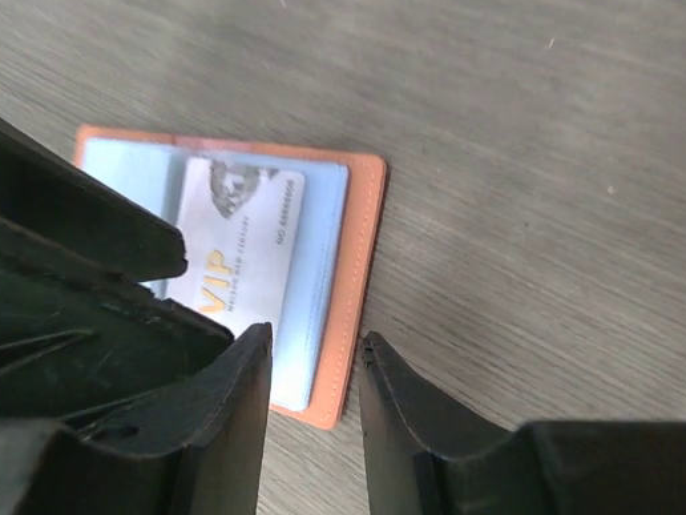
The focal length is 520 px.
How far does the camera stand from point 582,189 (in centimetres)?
17.1

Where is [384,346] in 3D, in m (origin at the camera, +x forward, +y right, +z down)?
(0.129, 0.010, 0.022)

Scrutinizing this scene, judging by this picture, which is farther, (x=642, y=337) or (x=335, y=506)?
(x=335, y=506)

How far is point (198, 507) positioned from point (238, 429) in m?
0.028

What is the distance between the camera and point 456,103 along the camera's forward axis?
0.613ft

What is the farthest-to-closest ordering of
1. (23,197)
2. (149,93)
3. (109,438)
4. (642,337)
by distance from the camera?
(149,93) > (642,337) > (23,197) > (109,438)

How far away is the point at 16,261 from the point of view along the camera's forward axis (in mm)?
87

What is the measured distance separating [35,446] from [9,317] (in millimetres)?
74

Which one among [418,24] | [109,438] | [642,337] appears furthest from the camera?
[418,24]

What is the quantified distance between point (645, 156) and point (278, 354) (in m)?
0.141

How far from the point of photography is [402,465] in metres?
0.069

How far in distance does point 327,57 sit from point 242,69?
39 mm

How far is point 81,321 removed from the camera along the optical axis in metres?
0.101

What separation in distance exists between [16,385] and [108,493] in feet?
0.233

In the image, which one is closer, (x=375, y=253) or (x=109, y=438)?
(x=109, y=438)

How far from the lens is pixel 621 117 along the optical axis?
0.551 ft

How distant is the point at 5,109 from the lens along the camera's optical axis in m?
0.274

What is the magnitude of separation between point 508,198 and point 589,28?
0.059 meters

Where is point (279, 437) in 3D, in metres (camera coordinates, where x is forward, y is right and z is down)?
(0.207, -0.026, 0.073)

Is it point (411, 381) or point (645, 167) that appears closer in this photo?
point (411, 381)

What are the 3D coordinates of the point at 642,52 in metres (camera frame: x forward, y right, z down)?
(0.166, 0.093, -0.063)

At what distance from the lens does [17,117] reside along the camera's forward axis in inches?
10.64

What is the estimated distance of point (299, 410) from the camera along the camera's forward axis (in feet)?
0.645
